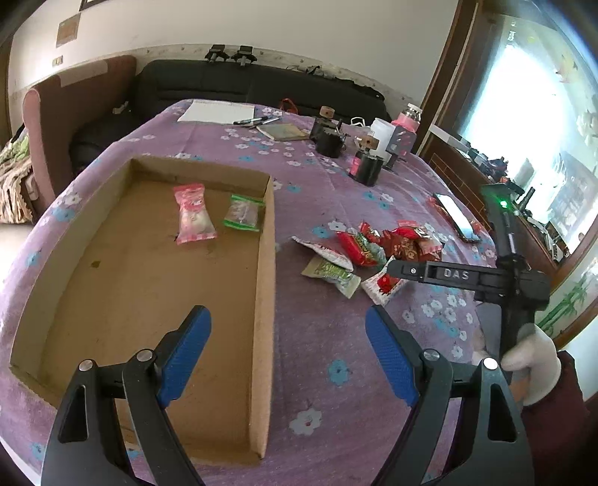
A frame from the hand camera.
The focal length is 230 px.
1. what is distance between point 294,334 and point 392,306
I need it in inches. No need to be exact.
5
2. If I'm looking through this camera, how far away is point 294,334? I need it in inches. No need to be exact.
7
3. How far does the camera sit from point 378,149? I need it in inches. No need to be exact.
20
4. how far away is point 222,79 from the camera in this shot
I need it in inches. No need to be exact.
46
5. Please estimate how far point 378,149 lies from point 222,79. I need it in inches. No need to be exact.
49
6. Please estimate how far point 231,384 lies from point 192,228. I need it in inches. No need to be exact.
6
